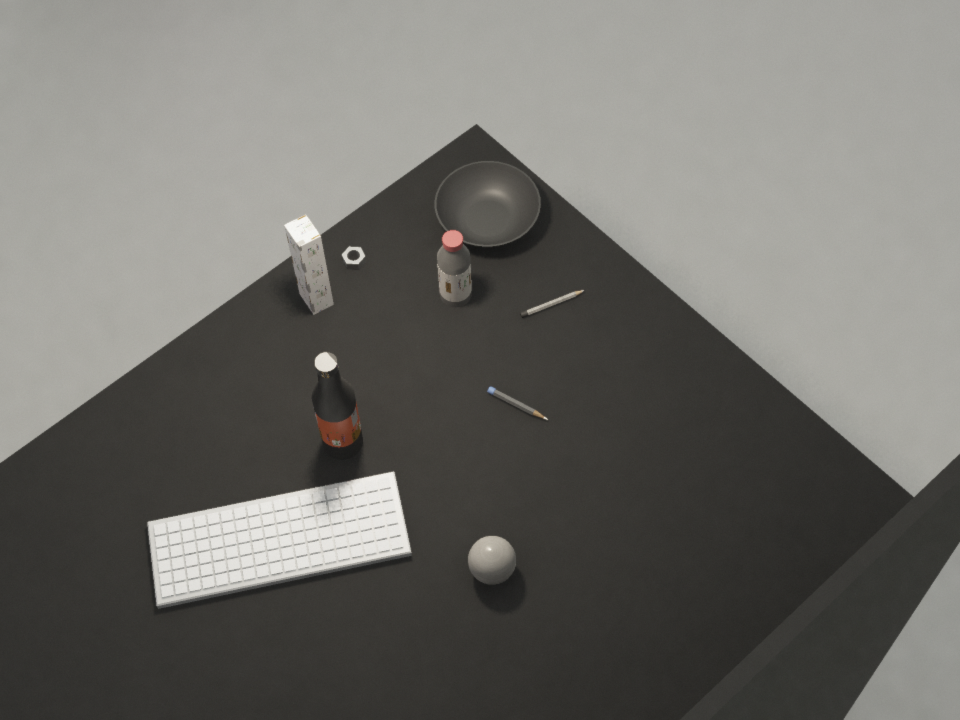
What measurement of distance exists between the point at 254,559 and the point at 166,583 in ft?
0.409

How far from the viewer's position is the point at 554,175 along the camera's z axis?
3.521 meters

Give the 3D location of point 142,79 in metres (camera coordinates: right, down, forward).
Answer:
(-0.851, -0.707, 3.699)

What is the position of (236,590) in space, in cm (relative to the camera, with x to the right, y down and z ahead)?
(-33.8, 32.0, 203.7)

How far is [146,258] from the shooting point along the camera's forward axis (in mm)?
3418

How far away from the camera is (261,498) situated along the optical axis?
83.39 inches

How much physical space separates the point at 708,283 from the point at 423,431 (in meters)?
1.362

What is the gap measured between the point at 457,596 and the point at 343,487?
230 millimetres

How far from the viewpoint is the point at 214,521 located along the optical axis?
2.082 metres

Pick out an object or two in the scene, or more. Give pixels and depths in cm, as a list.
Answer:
- bottle (454, 270): 219.2 cm
- box (309, 264): 216.6 cm

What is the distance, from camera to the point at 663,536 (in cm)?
207.7

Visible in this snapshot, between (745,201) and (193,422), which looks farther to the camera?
(745,201)

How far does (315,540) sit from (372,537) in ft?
0.265

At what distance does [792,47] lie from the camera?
3.716 m

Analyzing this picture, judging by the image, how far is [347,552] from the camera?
80.89 inches

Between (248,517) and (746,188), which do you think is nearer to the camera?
(248,517)

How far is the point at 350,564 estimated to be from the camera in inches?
80.69
